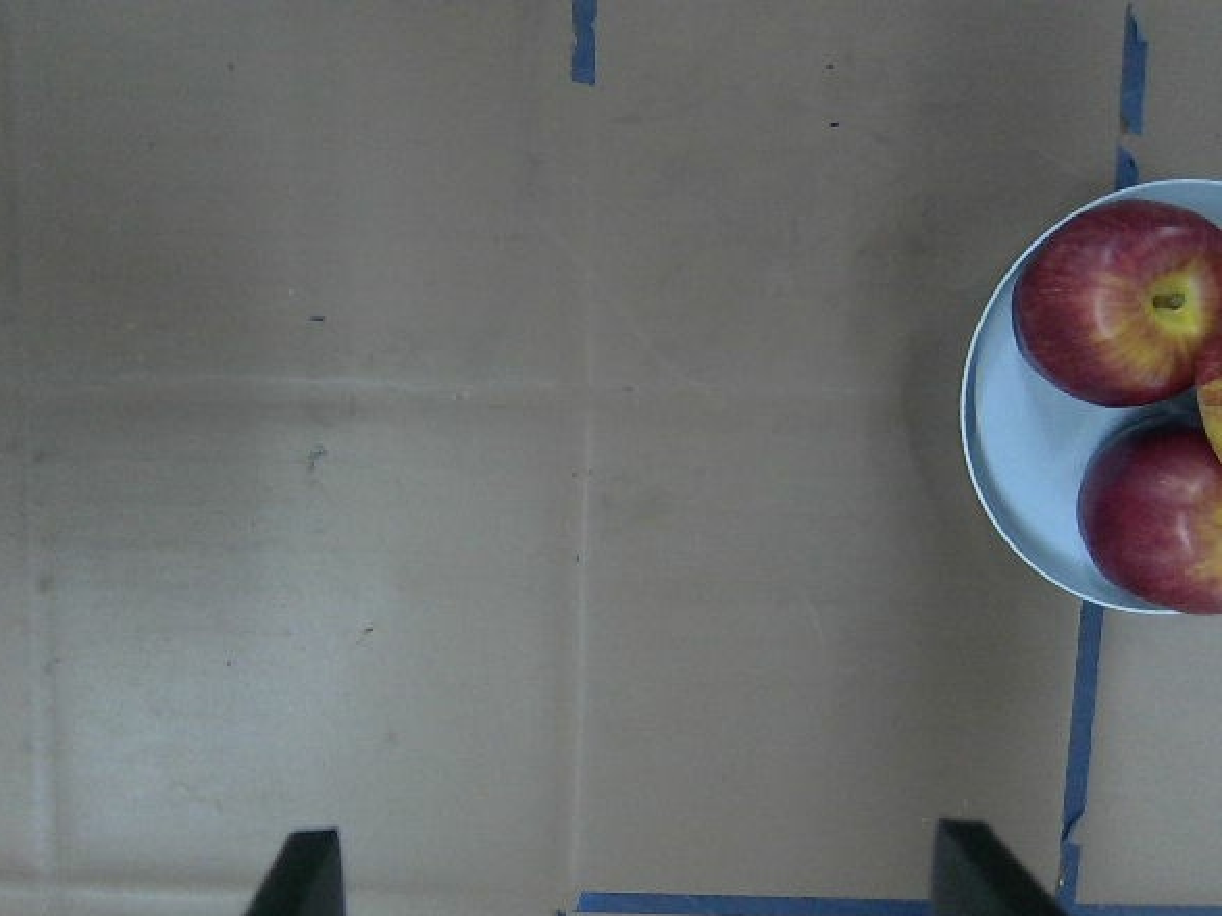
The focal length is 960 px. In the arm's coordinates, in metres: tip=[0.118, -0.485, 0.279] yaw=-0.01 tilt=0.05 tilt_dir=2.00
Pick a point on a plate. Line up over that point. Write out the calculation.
Plate: pixel (1014, 479)
Where the gripper would land: (602, 598)
Offset right in the image: about 0.181 m
Offset up in the image: about 0.051 m
Image right, in the arm's axes = (cos(yaw), sin(yaw)) = (cos(-0.01), sin(-0.01)) = (1.000, -0.010)
Image up, in the arm's axes = (-sin(yaw), cos(yaw)) = (0.010, 1.000)
Move = offset right * image right + offset up * image up = 0.181 * (1.000, -0.010) + 0.051 * (0.010, 1.000) = (0.182, 0.049) m
Goal = tip + move = (0.118, -0.485) + (0.182, 0.049) = (0.300, -0.436) m
Distance to move = sqrt(0.182^2 + 0.049^2) = 0.188 m
Lined up already (within 0.02 m)? 0.188 >= 0.02, so no
